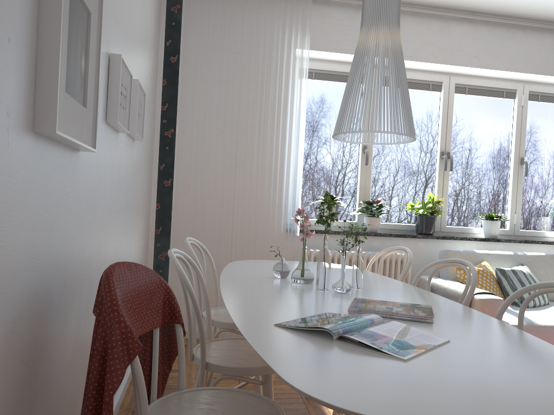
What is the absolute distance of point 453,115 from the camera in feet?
14.8

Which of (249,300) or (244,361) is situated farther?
(244,361)

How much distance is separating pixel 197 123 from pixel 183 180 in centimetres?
47

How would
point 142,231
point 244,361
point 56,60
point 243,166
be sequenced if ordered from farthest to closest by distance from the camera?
point 243,166 → point 142,231 → point 244,361 → point 56,60

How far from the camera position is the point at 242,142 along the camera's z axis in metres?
3.90

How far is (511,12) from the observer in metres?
4.15

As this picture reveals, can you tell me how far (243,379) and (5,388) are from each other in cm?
91

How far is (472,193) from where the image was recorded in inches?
180

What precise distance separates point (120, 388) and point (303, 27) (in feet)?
9.90

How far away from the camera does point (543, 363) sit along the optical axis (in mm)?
1145

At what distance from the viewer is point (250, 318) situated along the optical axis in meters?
1.45

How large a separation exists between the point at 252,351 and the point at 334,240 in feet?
7.37

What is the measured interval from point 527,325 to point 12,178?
3194 mm

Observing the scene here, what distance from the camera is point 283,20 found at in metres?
3.91

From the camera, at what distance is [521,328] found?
5.33 feet

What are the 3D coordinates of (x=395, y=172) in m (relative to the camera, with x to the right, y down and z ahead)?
(1.10, -0.41, 4.45)

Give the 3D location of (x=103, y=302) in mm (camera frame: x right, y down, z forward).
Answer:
(-449, 223, 1237)

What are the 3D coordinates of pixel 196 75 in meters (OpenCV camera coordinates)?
(-0.64, -1.12, 3.84)

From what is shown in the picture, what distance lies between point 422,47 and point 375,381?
12.6 ft

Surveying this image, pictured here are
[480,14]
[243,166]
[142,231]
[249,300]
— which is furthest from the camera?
[480,14]

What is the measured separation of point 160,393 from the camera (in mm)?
1553

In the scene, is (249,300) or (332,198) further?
(332,198)

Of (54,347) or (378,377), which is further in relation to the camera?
(54,347)
